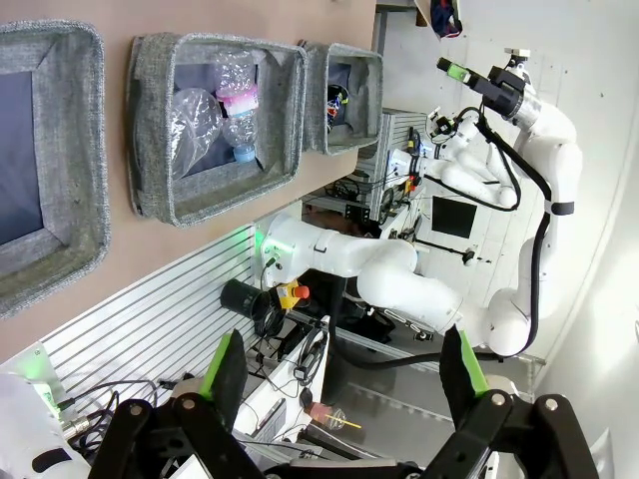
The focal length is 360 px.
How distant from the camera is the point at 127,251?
419 millimetres

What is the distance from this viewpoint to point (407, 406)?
310.2 centimetres

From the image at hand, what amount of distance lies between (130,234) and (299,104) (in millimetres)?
329

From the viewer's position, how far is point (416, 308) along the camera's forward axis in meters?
0.82

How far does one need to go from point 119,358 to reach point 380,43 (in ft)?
11.97

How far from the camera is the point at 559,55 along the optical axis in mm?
2514

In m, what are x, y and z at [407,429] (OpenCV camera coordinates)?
(0.747, 1.657, 2.898)

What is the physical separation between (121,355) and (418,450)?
2895 mm

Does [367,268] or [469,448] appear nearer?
[469,448]

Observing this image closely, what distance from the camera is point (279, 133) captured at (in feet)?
1.93

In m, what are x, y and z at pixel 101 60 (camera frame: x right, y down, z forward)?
(-0.184, -0.152, 0.230)

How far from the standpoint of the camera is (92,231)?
0.30 m

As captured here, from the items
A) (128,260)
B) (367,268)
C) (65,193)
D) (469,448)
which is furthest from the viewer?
(367,268)

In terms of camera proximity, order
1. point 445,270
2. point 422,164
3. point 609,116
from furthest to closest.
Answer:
point 445,270
point 609,116
point 422,164

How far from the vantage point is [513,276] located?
3.43m

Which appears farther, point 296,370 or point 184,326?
point 296,370

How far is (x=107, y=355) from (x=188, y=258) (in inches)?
10.71

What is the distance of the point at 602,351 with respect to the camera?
7.463 feet

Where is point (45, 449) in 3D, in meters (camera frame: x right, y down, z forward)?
(-0.348, 0.256, 0.297)

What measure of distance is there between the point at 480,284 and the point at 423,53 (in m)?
2.47

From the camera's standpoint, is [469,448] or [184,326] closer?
[469,448]

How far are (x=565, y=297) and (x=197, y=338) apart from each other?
3.74 metres

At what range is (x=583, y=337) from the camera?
2.76 m
